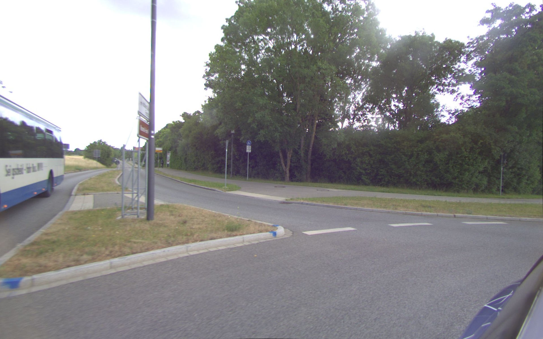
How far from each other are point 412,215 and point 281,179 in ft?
50.1

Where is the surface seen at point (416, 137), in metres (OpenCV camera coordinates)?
(9.82, -1.85, 18.57)

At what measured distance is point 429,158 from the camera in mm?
18750

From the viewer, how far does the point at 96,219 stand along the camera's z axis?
6395mm

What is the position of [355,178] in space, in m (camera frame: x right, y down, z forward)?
(6.62, 0.92, 21.20)

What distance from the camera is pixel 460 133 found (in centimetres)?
1699

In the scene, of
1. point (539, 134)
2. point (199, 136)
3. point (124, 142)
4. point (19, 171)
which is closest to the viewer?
point (124, 142)

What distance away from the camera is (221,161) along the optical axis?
1229 inches

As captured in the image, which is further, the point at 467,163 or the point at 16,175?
the point at 467,163

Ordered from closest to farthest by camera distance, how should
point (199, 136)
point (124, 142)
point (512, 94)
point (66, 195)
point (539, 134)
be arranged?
1. point (124, 142)
2. point (66, 195)
3. point (512, 94)
4. point (539, 134)
5. point (199, 136)

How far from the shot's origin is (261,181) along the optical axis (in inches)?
843

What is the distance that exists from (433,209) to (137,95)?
1033cm

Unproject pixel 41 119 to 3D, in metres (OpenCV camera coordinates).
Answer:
(-8.01, -1.61, 9.95)

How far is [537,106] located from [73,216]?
24.5 m

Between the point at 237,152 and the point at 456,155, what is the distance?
17.6 meters

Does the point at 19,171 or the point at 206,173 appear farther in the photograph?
the point at 206,173

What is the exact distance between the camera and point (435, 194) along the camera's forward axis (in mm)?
16229

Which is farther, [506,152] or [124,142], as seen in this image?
[506,152]

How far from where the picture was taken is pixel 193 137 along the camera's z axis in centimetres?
3027

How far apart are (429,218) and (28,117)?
12.7 m

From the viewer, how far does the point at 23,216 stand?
711cm

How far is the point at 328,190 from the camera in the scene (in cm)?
1649

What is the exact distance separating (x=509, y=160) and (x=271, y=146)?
1669cm
